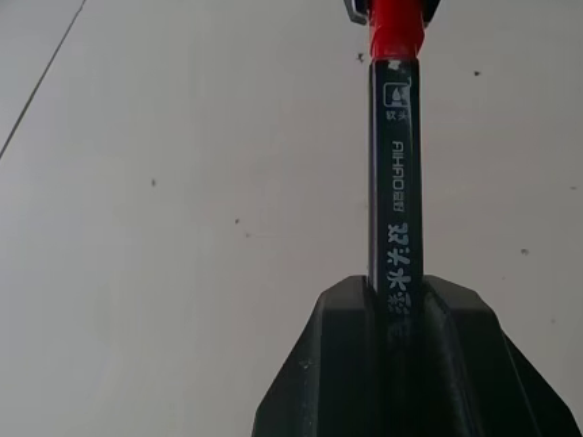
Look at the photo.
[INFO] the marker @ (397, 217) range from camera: 87 mm.
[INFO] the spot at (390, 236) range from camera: 86 mm.
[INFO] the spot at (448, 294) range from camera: 79 mm.
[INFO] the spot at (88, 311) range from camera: 176 mm.
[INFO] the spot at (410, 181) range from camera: 89 mm.
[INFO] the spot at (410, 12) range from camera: 100 mm.
